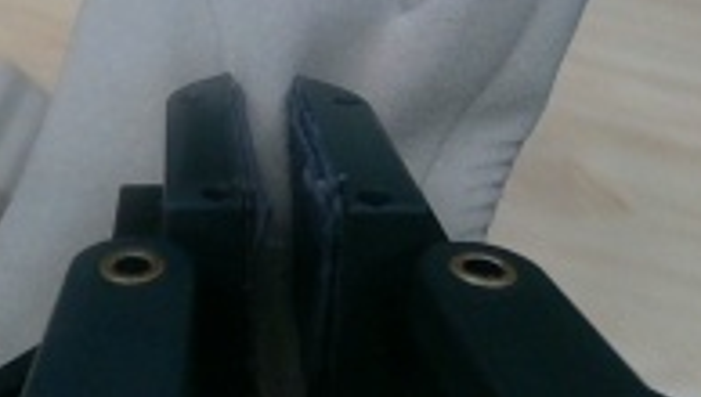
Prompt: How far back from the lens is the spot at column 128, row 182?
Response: 10.1 cm

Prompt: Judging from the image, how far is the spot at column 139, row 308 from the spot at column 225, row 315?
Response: 1.5 cm

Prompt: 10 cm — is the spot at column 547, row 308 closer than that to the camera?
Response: Yes

